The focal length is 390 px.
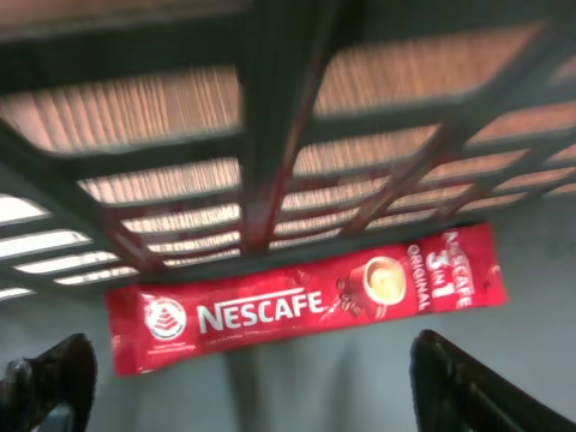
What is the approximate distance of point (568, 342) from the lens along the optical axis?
0.166 metres

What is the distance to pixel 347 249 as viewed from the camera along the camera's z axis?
152 mm

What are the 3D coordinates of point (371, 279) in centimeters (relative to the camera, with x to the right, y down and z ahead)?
(3.2, 2.4, 15.3)

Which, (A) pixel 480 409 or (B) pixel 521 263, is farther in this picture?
(B) pixel 521 263

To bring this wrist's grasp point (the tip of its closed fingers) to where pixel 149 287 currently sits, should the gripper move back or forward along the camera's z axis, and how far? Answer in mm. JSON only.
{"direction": "forward", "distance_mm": 48}

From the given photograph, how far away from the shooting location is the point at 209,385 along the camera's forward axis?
146 millimetres

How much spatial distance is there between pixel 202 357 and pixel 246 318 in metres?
0.024

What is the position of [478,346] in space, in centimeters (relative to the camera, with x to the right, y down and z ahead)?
(7.5, 5.2, 16.1)

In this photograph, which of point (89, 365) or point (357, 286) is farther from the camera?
point (357, 286)

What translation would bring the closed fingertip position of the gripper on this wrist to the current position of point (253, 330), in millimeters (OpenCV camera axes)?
(-4, 9, 51)

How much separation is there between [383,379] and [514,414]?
0.314 feet

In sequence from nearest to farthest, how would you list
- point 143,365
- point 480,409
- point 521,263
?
point 480,409 < point 143,365 < point 521,263

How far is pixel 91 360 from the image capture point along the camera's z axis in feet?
0.287

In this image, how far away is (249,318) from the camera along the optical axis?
14.5 cm

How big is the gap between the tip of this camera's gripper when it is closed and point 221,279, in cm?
5.4

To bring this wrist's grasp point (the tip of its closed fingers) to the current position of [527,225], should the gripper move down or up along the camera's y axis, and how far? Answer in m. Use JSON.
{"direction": "up", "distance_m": 0.030}

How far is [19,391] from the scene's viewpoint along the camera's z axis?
0.207ft

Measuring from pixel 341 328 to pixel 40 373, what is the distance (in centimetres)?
11.0

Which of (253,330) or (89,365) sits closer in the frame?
(89,365)

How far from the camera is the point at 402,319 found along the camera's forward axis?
0.159 metres

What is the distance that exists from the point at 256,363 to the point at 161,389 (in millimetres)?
37

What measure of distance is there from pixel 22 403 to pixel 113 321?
0.083m

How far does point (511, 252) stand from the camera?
169mm

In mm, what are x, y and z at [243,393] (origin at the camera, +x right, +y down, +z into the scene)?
(-17, 68, 147)

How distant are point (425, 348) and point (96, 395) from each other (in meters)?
0.121

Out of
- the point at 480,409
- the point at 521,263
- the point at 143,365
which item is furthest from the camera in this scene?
the point at 521,263

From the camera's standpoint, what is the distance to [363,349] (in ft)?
0.510
